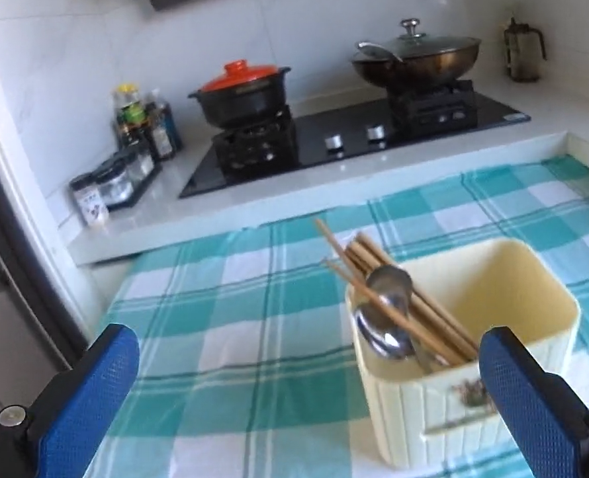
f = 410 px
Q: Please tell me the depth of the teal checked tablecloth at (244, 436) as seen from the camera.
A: Approximately 36.5 cm
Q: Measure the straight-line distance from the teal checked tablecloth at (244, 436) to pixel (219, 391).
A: Approximately 7.4 cm
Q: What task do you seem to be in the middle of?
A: Handling utensils in a container
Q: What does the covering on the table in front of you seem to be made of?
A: Fabric
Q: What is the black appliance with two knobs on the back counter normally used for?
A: Cooking food
